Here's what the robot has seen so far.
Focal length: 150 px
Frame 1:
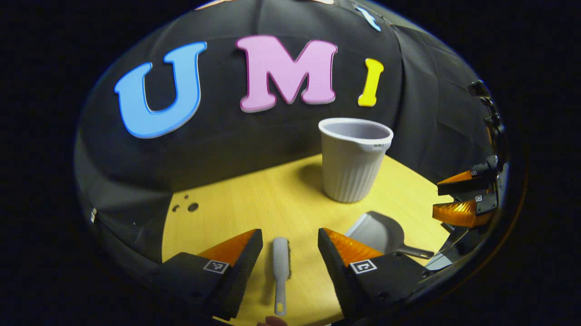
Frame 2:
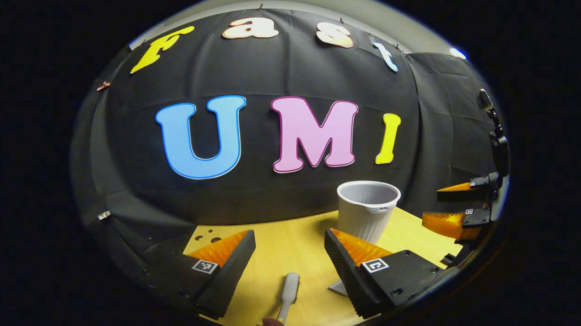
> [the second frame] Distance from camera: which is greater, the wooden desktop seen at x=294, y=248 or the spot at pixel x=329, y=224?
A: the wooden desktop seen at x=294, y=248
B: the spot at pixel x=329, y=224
B: the spot at pixel x=329, y=224
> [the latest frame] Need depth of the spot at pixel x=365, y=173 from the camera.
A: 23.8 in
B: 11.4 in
A: 23.8 in
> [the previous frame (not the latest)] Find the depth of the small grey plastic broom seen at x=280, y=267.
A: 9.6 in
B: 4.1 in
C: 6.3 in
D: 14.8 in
A: 9.6 in
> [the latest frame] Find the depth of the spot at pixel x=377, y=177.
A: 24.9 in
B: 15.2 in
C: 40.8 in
A: 24.9 in
